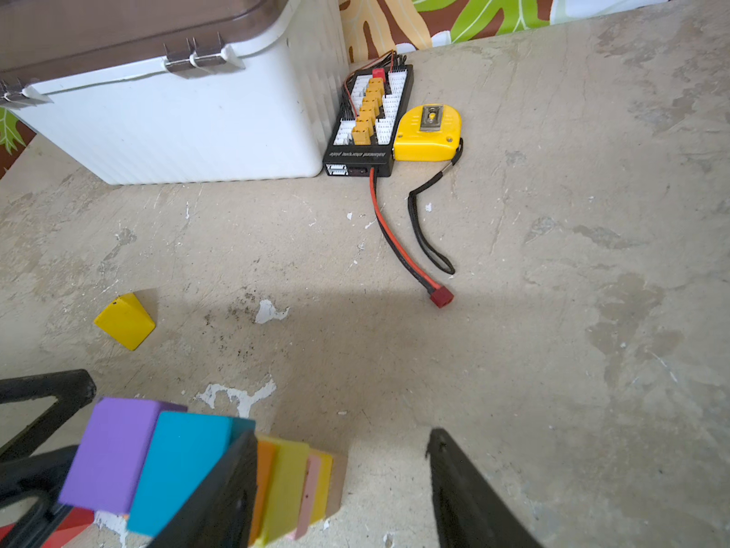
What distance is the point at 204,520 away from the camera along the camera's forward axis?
0.060 m

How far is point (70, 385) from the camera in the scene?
0.149 metres

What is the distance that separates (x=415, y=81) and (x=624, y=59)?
0.193 meters

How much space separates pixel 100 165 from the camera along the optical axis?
0.341m

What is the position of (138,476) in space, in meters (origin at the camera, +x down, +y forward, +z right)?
(0.058, 0.089, -0.070)

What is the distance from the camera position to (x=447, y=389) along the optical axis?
0.209 metres

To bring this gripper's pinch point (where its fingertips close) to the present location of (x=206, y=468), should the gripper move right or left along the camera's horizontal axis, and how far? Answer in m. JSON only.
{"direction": "left", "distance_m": 0.038}

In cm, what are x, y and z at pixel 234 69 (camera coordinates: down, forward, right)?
(-13.7, 21.3, -9.4)

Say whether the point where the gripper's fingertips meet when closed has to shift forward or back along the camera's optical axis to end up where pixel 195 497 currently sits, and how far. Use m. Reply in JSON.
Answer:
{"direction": "back", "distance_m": 0.029}

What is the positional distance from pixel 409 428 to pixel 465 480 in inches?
5.45

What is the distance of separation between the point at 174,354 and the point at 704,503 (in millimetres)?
351

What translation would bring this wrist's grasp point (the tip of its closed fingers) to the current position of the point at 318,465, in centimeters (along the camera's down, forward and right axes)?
(3.7, 5.5, -1.4)

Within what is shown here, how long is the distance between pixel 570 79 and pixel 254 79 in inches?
11.59

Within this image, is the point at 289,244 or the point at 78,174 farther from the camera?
the point at 78,174

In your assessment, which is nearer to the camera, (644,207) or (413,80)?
(644,207)

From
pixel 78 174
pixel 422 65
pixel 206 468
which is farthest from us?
pixel 78 174

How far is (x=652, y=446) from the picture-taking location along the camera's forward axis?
0.180 meters

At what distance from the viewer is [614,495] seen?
17.3 centimetres

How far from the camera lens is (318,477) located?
0.148 metres

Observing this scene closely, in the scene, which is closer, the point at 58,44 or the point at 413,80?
the point at 58,44

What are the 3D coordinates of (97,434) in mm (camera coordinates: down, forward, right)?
(50, 96, -90)

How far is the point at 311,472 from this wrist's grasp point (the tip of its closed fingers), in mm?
60

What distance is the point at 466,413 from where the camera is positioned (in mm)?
201

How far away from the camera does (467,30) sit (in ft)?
1.297

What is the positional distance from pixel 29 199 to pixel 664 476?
2.405ft

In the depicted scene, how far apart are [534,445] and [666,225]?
0.173 meters

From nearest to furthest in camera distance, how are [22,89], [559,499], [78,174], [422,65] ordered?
[559,499]
[22,89]
[422,65]
[78,174]
